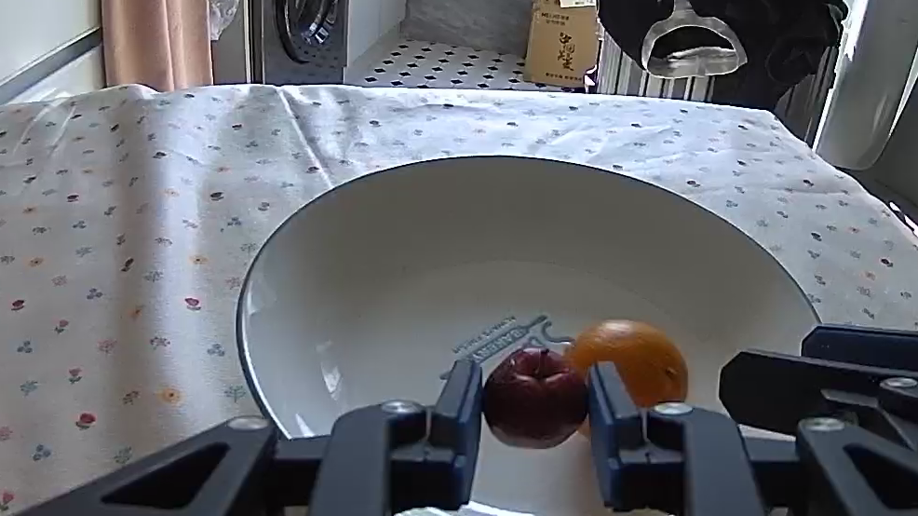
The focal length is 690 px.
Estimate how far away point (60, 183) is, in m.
0.32
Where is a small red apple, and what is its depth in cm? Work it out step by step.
Location: (533, 392)
Endpoints: (495, 435), (570, 368)
Size in the image = √((570 − 495)² + (435 − 368)²) = 101 px
True size ≈ 2.1 cm
Distance from the camera = focal length × true size ÷ size in the image = 690 × 2.1 ÷ 101 = 14.3 cm
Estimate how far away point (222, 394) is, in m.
0.22
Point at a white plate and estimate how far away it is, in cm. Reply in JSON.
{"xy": [414, 266], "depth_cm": 28.1}
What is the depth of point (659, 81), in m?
1.25
